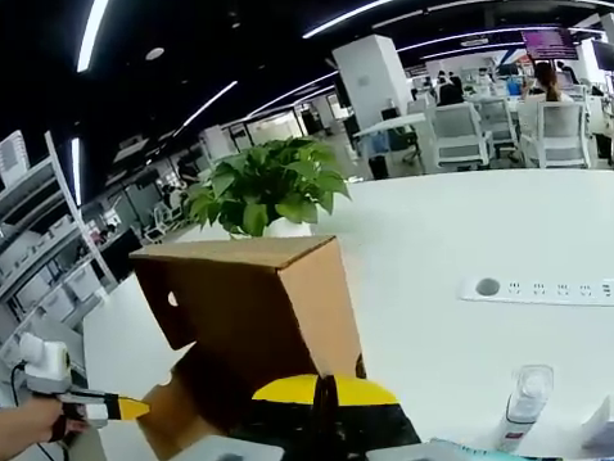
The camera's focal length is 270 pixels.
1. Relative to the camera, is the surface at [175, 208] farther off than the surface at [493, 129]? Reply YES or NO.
YES
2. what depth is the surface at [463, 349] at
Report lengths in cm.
27.6 cm
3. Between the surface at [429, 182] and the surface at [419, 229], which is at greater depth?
the surface at [429, 182]
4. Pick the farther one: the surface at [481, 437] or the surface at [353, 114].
the surface at [353, 114]
